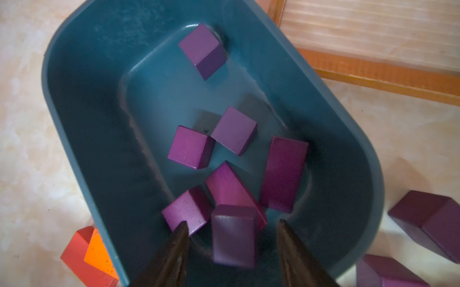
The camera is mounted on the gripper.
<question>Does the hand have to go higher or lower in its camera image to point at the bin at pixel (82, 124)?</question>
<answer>Up</answer>
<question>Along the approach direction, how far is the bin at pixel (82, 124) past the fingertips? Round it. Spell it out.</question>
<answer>Two inches</answer>
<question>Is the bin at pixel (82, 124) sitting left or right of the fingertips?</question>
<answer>Left</answer>
